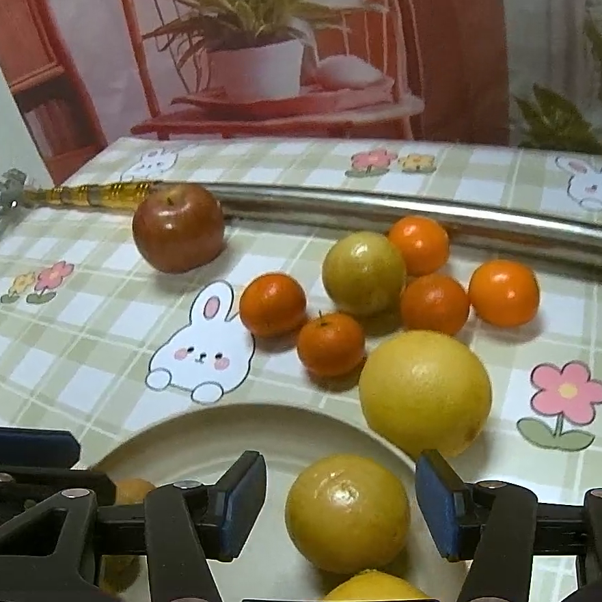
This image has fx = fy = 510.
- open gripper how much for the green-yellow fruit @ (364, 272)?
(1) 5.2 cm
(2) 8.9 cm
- 1
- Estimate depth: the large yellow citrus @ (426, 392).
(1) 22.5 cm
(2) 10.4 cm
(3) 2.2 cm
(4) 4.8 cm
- 1
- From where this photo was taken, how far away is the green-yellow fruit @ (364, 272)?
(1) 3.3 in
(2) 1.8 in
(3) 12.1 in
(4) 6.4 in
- 3
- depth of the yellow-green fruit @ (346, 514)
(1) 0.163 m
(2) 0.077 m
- 1
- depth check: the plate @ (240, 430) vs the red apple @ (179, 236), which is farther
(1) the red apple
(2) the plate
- 1
